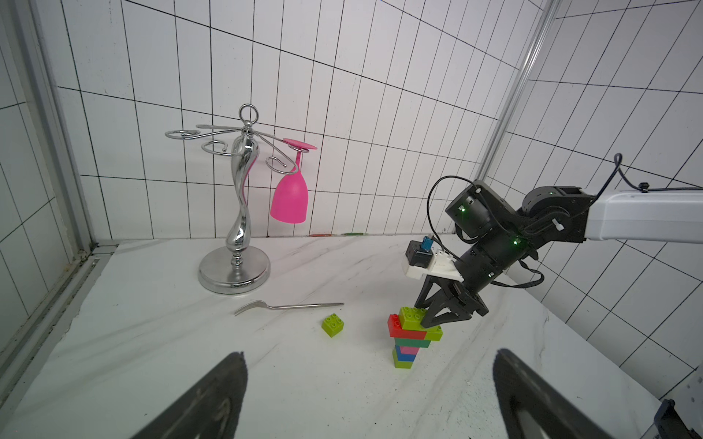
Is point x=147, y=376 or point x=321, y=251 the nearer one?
point x=147, y=376
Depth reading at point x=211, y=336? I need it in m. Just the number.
0.42
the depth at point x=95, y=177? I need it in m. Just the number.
0.53
